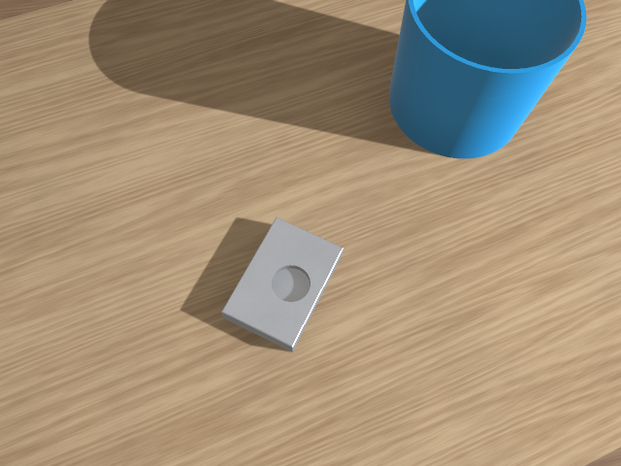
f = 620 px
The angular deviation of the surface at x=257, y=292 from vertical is 90 degrees.
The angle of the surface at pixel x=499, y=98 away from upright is 3 degrees.
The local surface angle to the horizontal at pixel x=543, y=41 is 87 degrees.
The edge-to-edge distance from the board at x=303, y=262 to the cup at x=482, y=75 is 3.4 in.
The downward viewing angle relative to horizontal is 65 degrees.
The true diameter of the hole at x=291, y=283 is 0.8 in.
